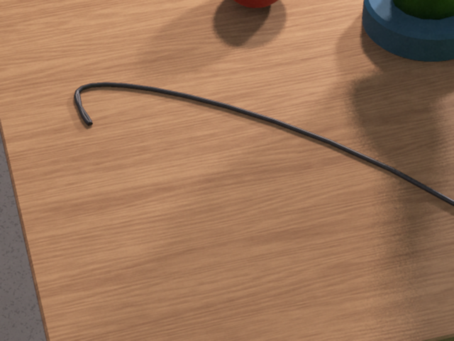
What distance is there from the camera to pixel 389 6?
126.4cm

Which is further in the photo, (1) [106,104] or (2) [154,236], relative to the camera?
(1) [106,104]

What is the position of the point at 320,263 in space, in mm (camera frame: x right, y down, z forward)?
(80, 80, 1058)

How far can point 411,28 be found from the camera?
4.061 feet

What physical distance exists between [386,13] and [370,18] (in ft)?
0.059

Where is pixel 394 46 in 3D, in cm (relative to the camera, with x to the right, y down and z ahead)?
(16.9, -12.5, 125.2)

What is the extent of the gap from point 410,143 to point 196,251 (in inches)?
9.50

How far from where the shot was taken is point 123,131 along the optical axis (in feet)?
3.871

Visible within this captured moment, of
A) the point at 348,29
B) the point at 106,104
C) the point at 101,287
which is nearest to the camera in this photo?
the point at 101,287

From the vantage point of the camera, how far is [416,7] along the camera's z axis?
1244 mm

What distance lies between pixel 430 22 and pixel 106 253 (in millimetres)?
419

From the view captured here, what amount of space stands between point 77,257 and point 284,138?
23.6cm

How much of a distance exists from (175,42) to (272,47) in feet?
0.329

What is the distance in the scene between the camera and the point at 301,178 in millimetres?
1134

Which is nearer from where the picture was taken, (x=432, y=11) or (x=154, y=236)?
(x=154, y=236)

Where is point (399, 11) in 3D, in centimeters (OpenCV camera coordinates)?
(17.5, -16.2, 125.9)

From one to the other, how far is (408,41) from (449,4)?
0.055 metres

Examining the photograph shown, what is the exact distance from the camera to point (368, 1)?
4.174 ft

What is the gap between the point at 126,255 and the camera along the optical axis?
106.6 centimetres

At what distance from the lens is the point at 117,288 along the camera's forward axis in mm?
1039

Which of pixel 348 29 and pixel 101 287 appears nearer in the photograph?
pixel 101 287

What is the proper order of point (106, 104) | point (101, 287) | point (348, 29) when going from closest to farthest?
point (101, 287) → point (106, 104) → point (348, 29)

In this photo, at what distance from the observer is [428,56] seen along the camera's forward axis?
124.6cm
